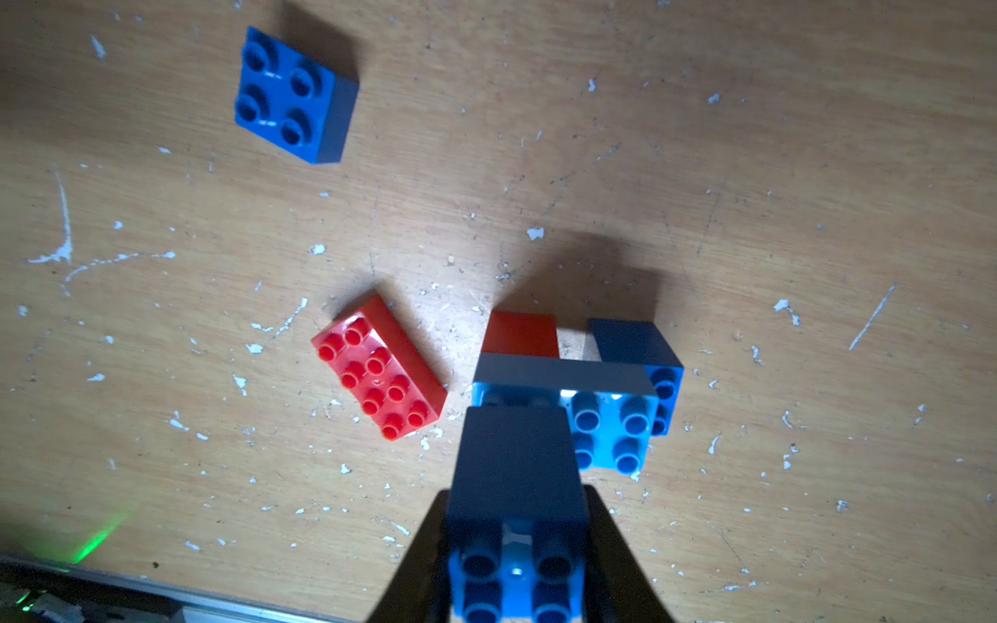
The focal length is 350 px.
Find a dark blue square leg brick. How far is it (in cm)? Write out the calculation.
Position in the image: (296, 102)
Edges: (269, 141), (311, 61)
Apparent size = √((311 − 269)² + (141 − 61)²) = 90 px
Actual size ≈ 3.2 cm
Depth = focal length × actual size ÷ apparent size = 350 × 3.2 ÷ 90 = 12.4 cm
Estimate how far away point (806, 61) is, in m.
0.13
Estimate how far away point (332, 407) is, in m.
0.20
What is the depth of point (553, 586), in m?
0.07
